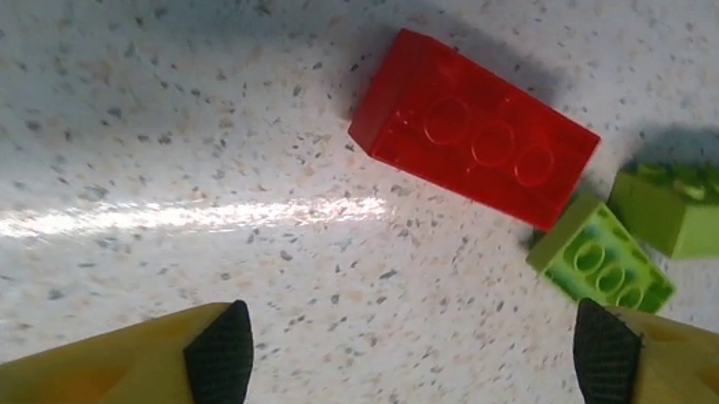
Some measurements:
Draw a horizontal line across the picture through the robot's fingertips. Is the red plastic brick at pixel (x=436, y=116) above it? Yes.
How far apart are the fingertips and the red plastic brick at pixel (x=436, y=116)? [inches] Around 2.2 in, I'd say.
